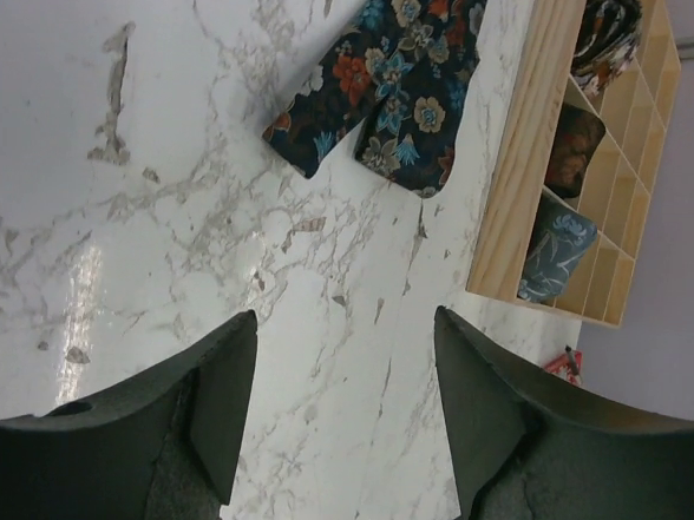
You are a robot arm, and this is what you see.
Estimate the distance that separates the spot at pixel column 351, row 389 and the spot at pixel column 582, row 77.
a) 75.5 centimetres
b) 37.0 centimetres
b)
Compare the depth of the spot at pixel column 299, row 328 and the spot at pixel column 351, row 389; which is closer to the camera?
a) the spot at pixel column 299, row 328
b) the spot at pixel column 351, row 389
a)
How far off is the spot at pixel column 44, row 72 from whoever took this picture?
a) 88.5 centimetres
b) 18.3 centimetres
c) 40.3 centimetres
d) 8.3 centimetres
b)
